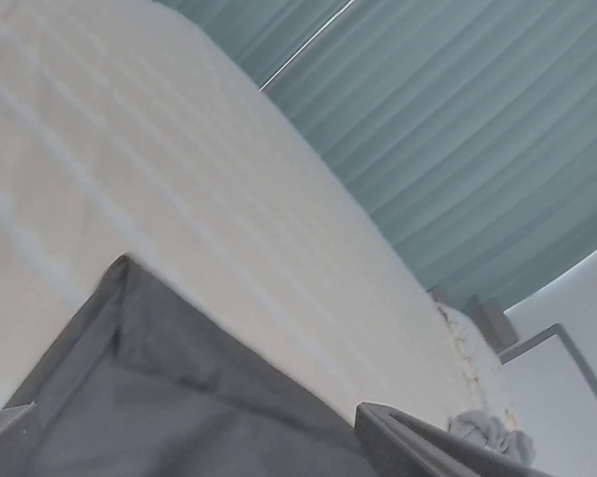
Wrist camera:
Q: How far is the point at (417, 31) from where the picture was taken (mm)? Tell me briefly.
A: Somewhere near 1360 mm.
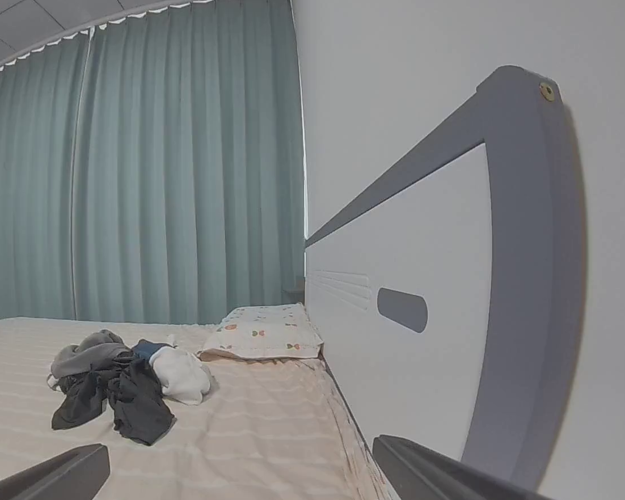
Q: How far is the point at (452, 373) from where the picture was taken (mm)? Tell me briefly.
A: Somewhere near 246 mm.
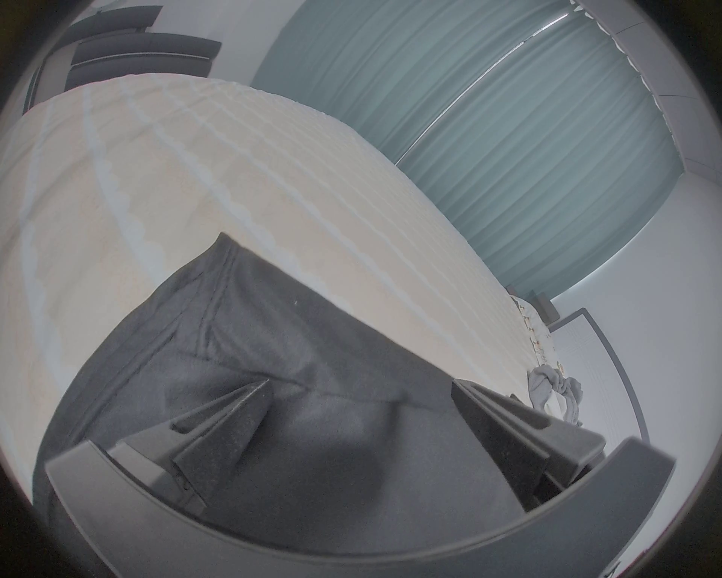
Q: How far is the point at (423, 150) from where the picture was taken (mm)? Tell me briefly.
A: Somewhere near 1130 mm.
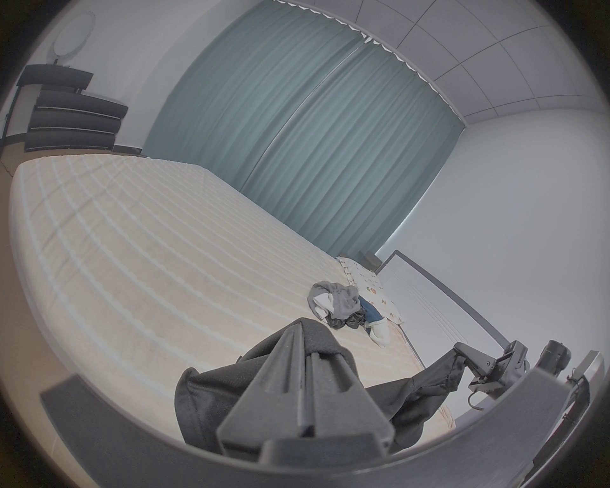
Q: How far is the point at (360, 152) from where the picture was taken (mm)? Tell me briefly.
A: Somewhere near 1558 mm.
